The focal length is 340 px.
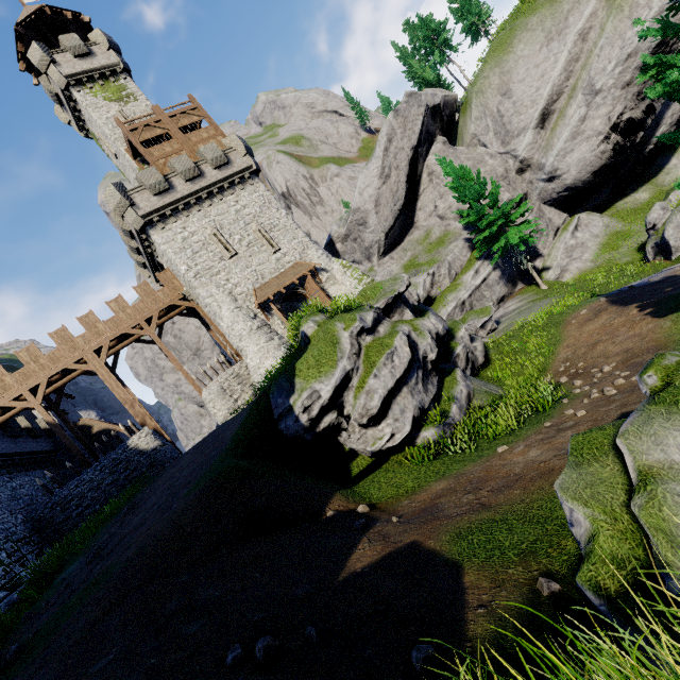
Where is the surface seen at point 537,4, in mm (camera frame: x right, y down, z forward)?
(17753, -30194, 30625)

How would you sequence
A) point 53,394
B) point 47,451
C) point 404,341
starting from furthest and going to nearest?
point 53,394, point 47,451, point 404,341

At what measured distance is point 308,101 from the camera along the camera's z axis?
2800 inches

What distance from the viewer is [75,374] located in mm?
25266

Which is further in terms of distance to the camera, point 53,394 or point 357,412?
point 53,394

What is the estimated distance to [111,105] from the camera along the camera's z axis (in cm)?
2894

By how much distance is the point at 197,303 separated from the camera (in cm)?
2659

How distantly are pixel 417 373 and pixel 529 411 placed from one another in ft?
12.1

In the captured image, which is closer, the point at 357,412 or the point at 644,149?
the point at 357,412

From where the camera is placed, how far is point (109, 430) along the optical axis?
103ft

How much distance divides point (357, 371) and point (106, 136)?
3265 cm

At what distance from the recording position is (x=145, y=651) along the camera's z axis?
16.2ft

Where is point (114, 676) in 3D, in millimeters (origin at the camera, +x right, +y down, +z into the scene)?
(-3069, 4571, 4621)

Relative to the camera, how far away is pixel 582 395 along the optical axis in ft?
33.8

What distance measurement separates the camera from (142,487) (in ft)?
62.5

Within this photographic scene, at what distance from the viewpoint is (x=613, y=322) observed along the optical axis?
48.4 ft

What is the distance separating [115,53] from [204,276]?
23322mm

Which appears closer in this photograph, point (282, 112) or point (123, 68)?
point (123, 68)

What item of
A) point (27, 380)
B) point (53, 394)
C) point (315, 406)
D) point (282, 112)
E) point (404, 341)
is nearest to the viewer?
point (315, 406)

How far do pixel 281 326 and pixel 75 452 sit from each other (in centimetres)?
1543

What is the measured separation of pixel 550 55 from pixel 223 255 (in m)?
31.9

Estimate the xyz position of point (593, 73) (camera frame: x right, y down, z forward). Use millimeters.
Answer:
(19856, -20855, 26641)

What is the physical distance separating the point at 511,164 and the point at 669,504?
35528 mm
